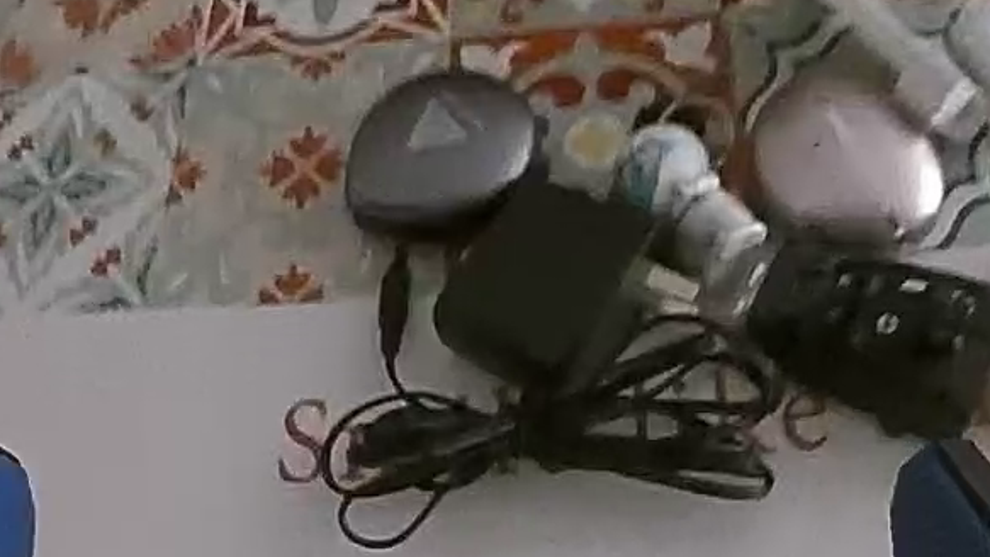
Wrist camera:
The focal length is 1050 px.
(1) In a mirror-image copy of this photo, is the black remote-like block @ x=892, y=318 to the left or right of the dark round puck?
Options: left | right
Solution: left
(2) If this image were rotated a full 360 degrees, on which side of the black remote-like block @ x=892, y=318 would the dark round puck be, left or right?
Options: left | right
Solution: left
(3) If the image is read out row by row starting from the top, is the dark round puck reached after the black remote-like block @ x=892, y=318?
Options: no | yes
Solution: no
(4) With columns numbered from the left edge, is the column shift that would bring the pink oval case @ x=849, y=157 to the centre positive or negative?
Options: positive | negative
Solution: negative
